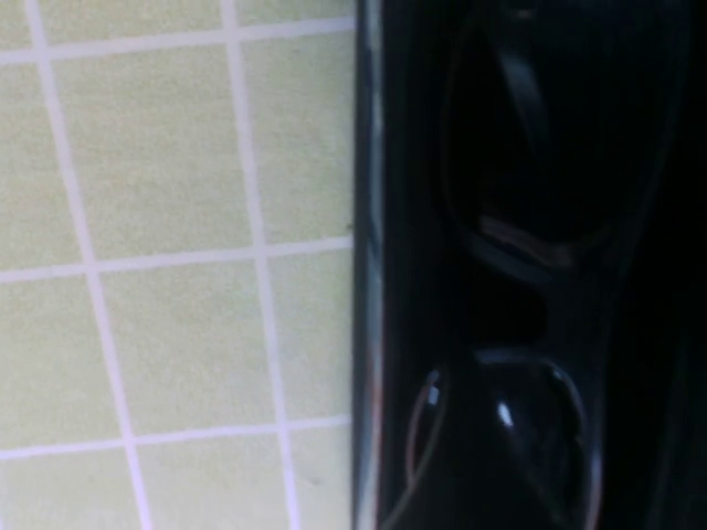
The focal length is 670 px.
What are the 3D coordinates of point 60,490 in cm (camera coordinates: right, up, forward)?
(-7.6, -5.5, 17.7)

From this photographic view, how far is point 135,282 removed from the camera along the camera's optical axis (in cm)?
15.8

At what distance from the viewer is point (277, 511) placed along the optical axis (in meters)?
0.181

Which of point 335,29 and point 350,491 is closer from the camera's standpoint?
point 335,29

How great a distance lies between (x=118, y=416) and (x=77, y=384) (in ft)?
0.042

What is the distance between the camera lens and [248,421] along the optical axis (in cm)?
17.2

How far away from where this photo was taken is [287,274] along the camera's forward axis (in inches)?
6.25

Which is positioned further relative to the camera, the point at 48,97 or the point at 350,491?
the point at 350,491

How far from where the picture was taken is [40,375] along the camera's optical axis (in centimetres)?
16.6

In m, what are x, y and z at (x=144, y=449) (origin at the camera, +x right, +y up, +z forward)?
(-0.053, -0.044, 0.174)

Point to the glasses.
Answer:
(519, 166)

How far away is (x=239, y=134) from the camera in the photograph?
14.7 centimetres

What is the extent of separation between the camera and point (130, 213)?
0.153 meters

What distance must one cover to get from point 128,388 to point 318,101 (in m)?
0.085

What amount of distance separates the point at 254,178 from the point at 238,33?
30 mm

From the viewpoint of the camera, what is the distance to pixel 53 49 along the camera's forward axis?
0.140 meters

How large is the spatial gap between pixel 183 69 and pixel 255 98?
0.016 m
